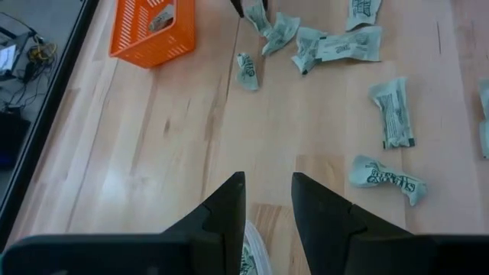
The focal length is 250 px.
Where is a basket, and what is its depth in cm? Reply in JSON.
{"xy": [147, 48], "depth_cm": 32.4}
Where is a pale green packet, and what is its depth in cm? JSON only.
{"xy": [370, 173], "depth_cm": 19.4}
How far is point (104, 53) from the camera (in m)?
0.444
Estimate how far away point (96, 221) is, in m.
0.317
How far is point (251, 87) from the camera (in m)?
0.279
